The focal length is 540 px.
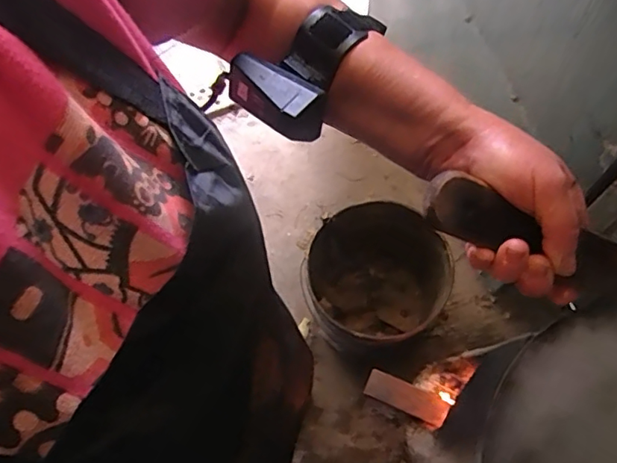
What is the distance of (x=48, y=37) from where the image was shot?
0.652ft

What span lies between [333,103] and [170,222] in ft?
0.56

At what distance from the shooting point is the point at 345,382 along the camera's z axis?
50.82 inches

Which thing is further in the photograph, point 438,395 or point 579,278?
point 438,395

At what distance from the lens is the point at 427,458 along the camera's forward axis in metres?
0.87

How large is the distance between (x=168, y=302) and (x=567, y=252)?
2.064 ft

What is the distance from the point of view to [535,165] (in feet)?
0.93

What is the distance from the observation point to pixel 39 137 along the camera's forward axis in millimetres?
193

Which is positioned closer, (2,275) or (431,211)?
(2,275)

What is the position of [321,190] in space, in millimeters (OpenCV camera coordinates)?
(37, -116, 1498)

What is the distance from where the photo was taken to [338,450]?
1212mm

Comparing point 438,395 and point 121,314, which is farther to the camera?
point 438,395

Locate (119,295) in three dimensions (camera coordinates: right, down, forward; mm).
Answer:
(-76, 26, 221)

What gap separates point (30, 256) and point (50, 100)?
53mm

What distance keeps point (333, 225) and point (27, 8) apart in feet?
3.04

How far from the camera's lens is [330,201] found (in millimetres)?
1471

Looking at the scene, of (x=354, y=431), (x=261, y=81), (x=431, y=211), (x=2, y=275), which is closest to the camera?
(x=2, y=275)

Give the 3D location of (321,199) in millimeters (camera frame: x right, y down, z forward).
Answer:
(36, -89, 1478)

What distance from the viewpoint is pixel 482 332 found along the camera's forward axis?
1328 millimetres

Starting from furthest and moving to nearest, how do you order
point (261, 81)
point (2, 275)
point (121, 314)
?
point (261, 81)
point (121, 314)
point (2, 275)

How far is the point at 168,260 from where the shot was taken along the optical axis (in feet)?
0.75

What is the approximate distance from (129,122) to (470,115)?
18.9 centimetres

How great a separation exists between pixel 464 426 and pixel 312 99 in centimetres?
66.2
